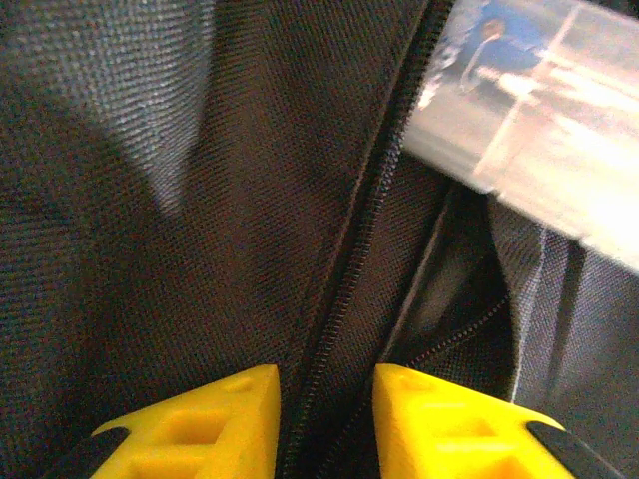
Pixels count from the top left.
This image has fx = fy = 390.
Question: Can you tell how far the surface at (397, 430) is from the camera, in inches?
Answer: 2.7 in

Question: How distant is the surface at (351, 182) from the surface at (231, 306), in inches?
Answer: 1.6 in

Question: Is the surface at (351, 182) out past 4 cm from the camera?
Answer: yes

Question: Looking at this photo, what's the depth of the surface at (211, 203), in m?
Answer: 0.089 m

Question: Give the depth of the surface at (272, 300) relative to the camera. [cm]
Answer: 9.5 cm

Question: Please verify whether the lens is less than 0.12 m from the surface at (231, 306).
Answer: yes

